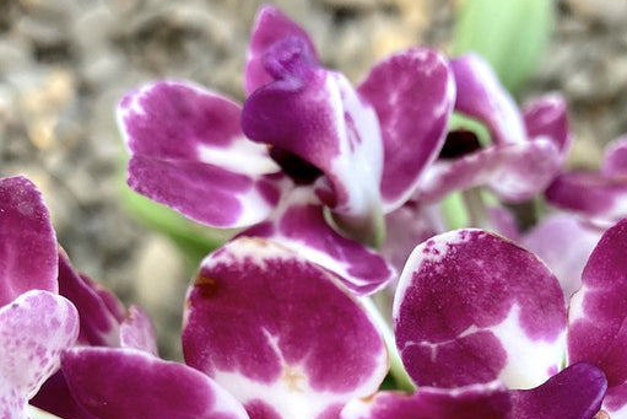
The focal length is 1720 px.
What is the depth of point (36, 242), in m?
0.11
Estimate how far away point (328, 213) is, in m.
0.13
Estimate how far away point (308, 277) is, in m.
0.11
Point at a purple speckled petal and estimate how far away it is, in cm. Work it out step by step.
Location: (282, 340)
Endpoints: (211, 254), (339, 409)
Span in the image = √((339 - 211)² + (409 - 254)²) = 201 px
Real span ≈ 1.3 cm
Distance = focal length × real span / span in the image = 1720 × 1.3 / 201 = 11.1 cm
